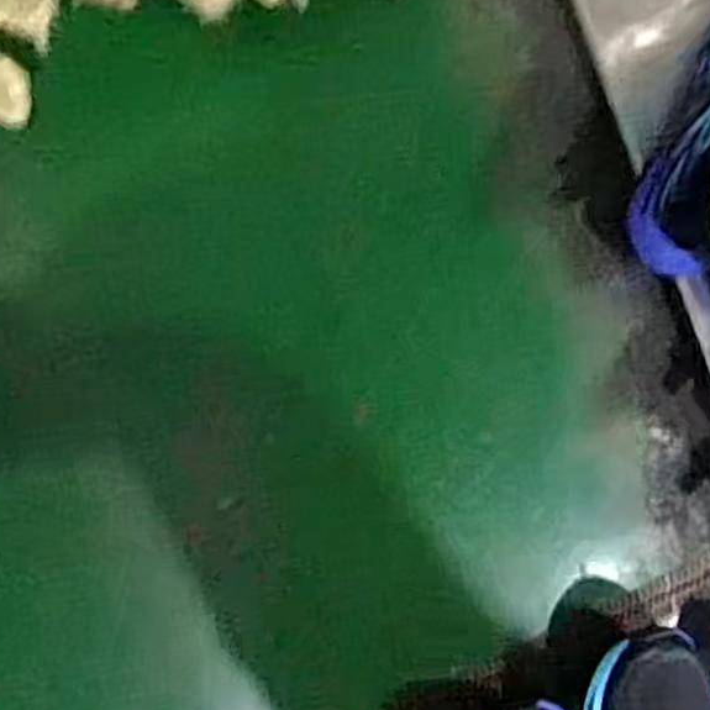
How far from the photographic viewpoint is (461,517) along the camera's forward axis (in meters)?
0.605

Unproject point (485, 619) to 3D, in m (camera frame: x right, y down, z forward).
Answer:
(0.094, 0.189, 0.599)

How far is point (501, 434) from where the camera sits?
60.5 centimetres

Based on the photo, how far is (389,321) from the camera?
2.002ft

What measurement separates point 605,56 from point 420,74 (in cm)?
11.7

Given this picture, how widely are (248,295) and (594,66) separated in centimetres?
26.6

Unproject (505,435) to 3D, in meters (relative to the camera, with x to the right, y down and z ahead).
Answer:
(0.106, 0.058, 0.604)

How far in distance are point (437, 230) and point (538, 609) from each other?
0.899 ft

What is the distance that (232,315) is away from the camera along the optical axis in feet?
1.975

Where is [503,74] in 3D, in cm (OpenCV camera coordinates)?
(9.7, -17.7, 59.5)

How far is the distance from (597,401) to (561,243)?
0.360 ft

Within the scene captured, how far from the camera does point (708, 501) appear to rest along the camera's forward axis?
23.64 inches

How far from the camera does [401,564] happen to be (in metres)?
0.604

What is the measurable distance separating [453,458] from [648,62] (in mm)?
282

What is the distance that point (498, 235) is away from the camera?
60.5 centimetres

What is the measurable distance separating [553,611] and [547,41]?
0.380 m

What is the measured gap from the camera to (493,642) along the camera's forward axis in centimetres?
59.6

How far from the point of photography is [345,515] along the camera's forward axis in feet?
1.986
